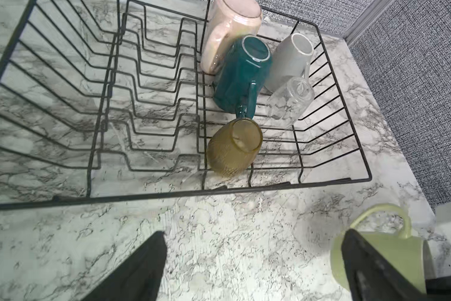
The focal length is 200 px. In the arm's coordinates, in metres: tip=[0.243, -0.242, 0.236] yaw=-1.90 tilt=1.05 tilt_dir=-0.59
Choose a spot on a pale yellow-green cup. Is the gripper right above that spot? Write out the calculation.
Pale yellow-green cup: pixel (403, 249)
Spot straight below the gripper: (180, 250)
Error right in the image: about 0.222 m
Error up in the image: about -0.001 m
Image right, in the arm's axes = (cos(yaw), sin(yaw)) = (cos(-1.90), sin(-1.90)) = (-0.323, -0.946)
Image up, in the arm's axes = (-sin(yaw), cos(yaw)) = (0.946, -0.323)
Move = error right * image right + error up * image up = 0.222 * (-0.323, -0.946) + (-0.001) * (0.946, -0.323) = (-0.073, -0.210) m
Goal = tip + move = (0.243, -0.242) + (-0.073, -0.210) = (0.170, -0.452) m
Length of the move = sqrt((-0.073)^2 + (-0.210)^2) = 0.222 m
Lined up (within 0.02 m)? 0.222 >= 0.02, so no
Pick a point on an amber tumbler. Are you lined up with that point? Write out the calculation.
Amber tumbler: pixel (235, 142)
Spot straight below the gripper: (180, 250)
Error right in the image: about 0.035 m
Error up in the image: about 0.111 m
Image right, in the arm's axes = (cos(yaw), sin(yaw)) = (cos(-1.90), sin(-1.90)) = (-0.323, -0.946)
Image up, in the arm's axes = (-sin(yaw), cos(yaw)) = (0.946, -0.323)
Move = error right * image right + error up * image up = 0.035 * (-0.323, -0.946) + 0.111 * (0.946, -0.323) = (0.094, -0.069) m
Goal = tip + move = (0.243, -0.242) + (0.094, -0.069) = (0.337, -0.311) m
Length of the move = sqrt(0.094^2 + (-0.069)^2) = 0.117 m
Lined up (within 0.02 m)? 0.117 >= 0.02, so no
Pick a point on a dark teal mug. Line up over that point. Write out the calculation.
Dark teal mug: pixel (239, 81)
Spot straight below the gripper: (180, 250)
Error right in the image: about 0.037 m
Error up in the image: about 0.207 m
Image right, in the arm's axes = (cos(yaw), sin(yaw)) = (cos(-1.90), sin(-1.90)) = (-0.323, -0.946)
Image up, in the arm's axes = (-sin(yaw), cos(yaw)) = (0.946, -0.323)
Move = error right * image right + error up * image up = 0.037 * (-0.323, -0.946) + 0.207 * (0.946, -0.323) = (0.184, -0.102) m
Goal = tip + move = (0.243, -0.242) + (0.184, -0.102) = (0.427, -0.344) m
Length of the move = sqrt(0.184^2 + (-0.102)^2) = 0.210 m
Lined up before the move (within 0.02 m)? 0.210 >= 0.02, so no
